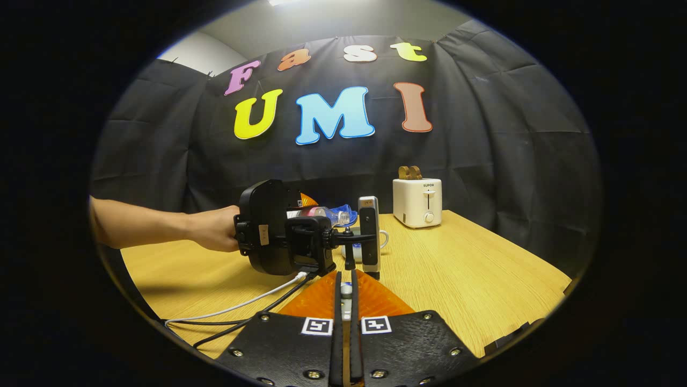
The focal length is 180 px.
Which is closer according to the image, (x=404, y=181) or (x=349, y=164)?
(x=404, y=181)

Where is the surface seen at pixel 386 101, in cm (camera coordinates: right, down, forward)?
(19.3, -48.9, 64.6)

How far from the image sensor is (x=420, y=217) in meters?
0.472

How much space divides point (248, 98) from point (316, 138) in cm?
53.7

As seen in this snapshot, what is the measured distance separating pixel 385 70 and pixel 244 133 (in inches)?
31.55

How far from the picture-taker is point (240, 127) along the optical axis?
27.30 inches

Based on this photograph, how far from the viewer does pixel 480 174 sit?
59.0cm

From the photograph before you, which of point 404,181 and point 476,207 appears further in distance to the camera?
point 476,207

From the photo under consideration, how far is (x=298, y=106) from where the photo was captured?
2.244 ft

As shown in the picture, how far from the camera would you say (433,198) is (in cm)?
45.9

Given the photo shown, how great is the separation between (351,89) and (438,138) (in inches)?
18.81

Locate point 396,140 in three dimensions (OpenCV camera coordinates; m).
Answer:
(0.225, -0.277, 0.667)

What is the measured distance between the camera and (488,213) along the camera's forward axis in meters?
0.593

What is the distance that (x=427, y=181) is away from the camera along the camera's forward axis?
458mm

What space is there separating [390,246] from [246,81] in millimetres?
1222

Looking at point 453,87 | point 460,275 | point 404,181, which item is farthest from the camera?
point 453,87

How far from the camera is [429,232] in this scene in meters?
0.444
